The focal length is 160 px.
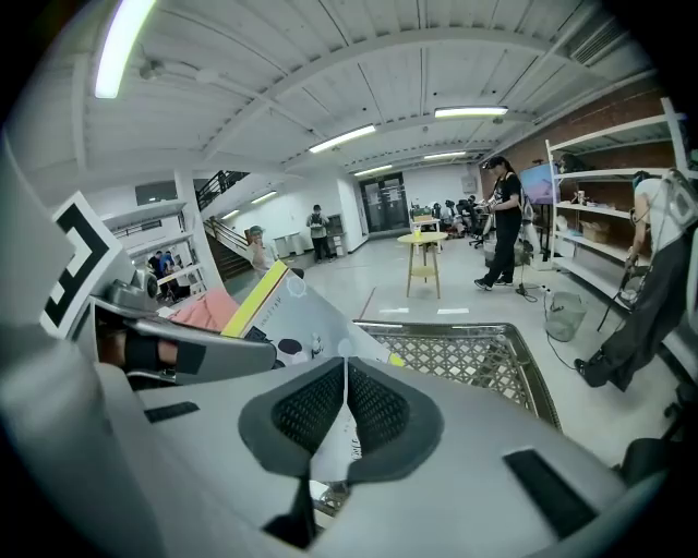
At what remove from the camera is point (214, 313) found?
2.673ft

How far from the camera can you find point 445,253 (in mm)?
3330

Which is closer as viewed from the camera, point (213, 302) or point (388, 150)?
point (213, 302)

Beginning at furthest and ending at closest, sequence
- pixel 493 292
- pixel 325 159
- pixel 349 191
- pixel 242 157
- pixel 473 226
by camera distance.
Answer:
pixel 349 191 > pixel 325 159 > pixel 473 226 > pixel 242 157 > pixel 493 292

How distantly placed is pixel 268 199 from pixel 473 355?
257.87 inches

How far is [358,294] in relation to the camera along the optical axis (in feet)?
7.851

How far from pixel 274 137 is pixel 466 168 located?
19.515 feet

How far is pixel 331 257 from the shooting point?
497.2 cm

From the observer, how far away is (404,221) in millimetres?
5653

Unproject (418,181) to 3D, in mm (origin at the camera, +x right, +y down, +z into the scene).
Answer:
(2483, -3372, 5043)

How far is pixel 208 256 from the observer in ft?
6.701

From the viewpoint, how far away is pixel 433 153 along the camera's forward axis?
382.8 centimetres

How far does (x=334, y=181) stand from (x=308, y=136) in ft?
6.343

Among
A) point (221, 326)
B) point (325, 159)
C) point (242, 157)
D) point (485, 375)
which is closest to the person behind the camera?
point (485, 375)

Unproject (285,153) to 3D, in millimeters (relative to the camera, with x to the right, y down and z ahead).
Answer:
(-1402, -2803, 3062)

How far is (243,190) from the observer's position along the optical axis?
451.9 cm

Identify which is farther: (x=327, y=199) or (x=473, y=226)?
(x=327, y=199)

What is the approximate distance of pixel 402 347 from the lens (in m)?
0.499

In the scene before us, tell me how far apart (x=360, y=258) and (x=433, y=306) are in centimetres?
280.3

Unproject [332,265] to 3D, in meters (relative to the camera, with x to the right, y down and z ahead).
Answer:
(-0.408, -0.317, 4.319)

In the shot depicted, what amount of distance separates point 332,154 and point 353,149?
23.14 inches

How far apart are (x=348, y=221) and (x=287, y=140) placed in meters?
2.927

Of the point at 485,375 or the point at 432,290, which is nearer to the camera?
the point at 485,375
